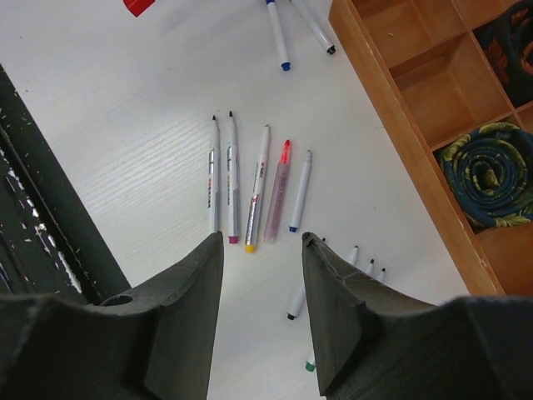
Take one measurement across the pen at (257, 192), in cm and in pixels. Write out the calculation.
True size ~ 13.0 cm
Edge pixels: (249, 252), (267, 125)
Size in the image = sqrt((267 - 249)**2 + (252 - 125)**2) = 128 px
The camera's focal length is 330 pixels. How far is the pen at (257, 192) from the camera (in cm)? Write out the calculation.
Distance = focal length * true size / size in the image = 330 * 13.0 / 128 = 33.5 cm
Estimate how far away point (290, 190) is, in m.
0.330
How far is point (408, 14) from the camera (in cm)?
33.6
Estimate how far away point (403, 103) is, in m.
0.285
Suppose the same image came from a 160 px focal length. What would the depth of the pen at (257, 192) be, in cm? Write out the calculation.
Distance = focal length * true size / size in the image = 160 * 13.0 / 128 = 16.2 cm
